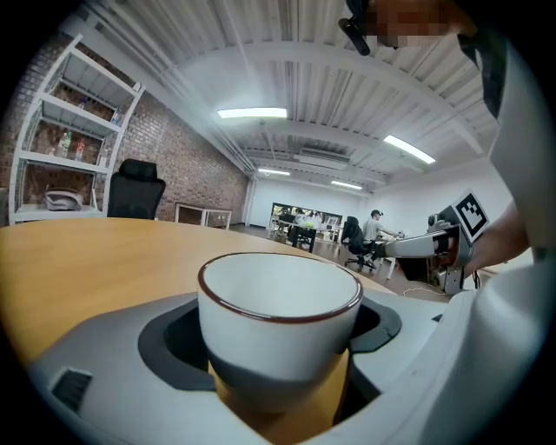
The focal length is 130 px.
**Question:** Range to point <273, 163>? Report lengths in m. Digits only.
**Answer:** 4.884

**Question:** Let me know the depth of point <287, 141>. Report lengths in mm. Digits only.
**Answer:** 3299

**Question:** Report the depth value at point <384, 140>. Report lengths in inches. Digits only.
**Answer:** 59.5

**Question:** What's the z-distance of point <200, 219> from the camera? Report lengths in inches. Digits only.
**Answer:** 128.5

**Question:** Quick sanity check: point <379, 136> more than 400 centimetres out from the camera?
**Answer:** no

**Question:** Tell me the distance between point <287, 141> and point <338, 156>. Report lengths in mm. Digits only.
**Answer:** 1463

